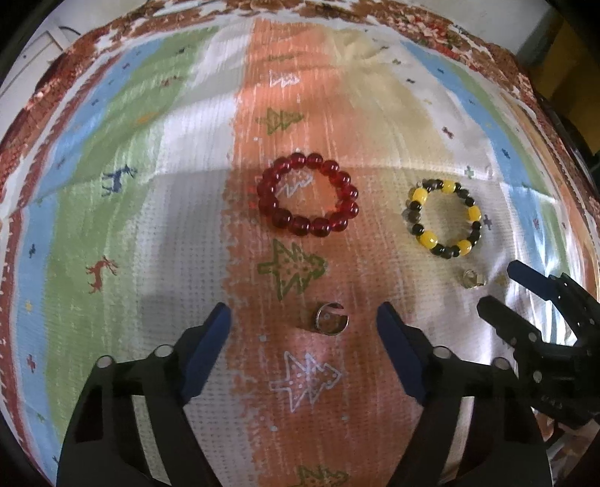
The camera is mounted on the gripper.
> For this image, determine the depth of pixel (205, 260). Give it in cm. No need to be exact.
Approximately 13 cm.
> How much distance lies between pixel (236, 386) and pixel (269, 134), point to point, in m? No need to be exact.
Approximately 0.18 m.
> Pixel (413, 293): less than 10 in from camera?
Yes.
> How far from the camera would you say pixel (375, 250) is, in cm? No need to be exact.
Approximately 15 cm.
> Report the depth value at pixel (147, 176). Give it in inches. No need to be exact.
Approximately 6 in.
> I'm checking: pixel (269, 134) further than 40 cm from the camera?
No.
